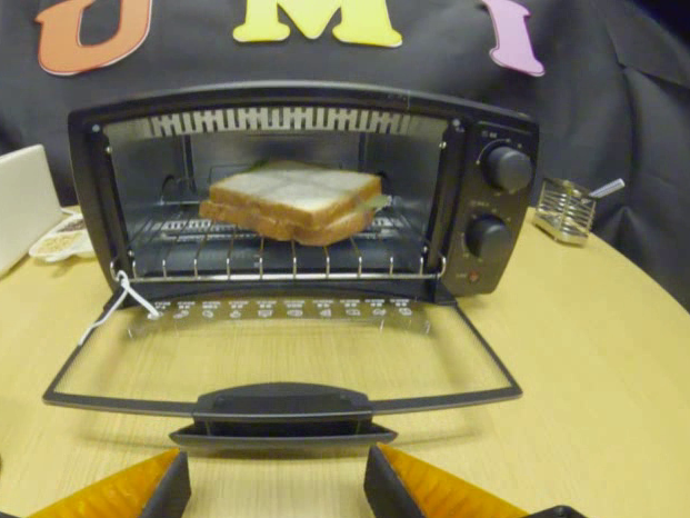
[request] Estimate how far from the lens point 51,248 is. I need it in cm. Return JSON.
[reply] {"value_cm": 37.1}
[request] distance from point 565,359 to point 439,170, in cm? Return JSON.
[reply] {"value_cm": 20.4}
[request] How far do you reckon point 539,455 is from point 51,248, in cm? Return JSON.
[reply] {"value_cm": 57.3}
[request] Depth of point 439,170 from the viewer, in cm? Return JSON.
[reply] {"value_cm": 26.5}
